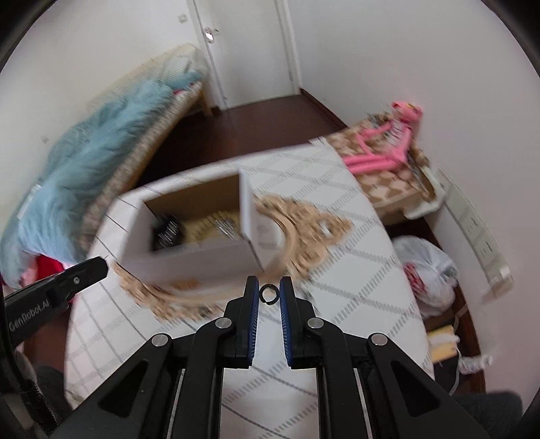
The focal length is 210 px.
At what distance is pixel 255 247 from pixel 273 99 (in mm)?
2359

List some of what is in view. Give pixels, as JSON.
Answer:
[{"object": "pink soft toy", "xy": [388, 148]}, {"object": "small dark ring", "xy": [269, 293]}]

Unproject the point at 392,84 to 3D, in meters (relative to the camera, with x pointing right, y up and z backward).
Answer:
(0.500, 0.585, -0.571)

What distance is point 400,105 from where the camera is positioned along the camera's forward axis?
1.665ft

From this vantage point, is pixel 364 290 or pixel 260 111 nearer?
pixel 364 290

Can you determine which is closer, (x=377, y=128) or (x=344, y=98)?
(x=377, y=128)

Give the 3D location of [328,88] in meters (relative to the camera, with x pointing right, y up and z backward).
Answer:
(0.457, 1.070, -1.275)

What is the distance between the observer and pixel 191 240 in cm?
30.9

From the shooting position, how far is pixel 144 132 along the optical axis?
0.792 meters

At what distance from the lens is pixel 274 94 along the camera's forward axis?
80.29 inches

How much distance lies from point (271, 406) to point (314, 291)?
0.138 meters

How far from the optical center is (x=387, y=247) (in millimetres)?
240

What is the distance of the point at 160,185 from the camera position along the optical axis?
438mm

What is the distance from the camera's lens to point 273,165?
0.393 m

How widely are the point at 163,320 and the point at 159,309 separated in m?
0.020

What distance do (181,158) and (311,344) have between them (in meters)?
1.706

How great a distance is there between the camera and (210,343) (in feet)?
0.202

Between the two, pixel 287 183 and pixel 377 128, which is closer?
pixel 287 183
